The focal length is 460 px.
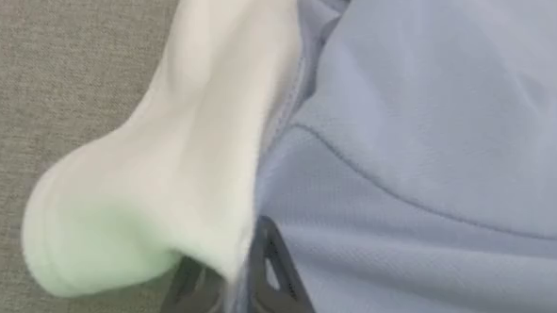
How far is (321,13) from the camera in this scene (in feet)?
0.659

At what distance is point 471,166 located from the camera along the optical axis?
175 millimetres

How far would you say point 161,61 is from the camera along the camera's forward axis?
0.179 meters

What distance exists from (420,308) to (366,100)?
7.2 centimetres

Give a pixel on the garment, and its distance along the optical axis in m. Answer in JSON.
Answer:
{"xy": [514, 113], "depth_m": 0.191}

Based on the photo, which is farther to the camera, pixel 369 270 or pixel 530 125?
pixel 530 125

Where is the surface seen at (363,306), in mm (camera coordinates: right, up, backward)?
(26, -47, -144)

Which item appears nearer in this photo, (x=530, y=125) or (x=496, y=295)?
(x=496, y=295)

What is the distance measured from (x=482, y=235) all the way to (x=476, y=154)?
31mm

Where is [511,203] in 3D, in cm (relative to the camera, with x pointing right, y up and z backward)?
(8.3, -1.7, -17.4)

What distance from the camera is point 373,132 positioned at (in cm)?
16.3

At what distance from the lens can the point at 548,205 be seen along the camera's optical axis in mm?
179

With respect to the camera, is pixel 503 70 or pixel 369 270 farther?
pixel 503 70

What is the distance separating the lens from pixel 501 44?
231 mm

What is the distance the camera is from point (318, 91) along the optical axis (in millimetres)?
159

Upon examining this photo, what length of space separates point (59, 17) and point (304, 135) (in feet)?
0.382

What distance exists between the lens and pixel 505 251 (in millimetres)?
164
